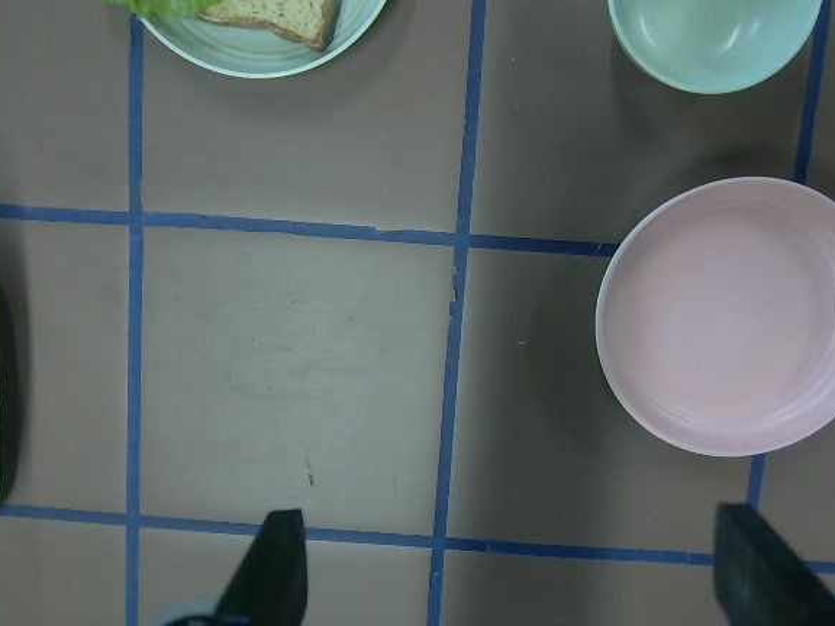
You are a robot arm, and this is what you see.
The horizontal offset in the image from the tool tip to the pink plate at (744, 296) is 0.203 metres right.
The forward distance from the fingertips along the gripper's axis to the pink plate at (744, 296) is 0.338 metres.
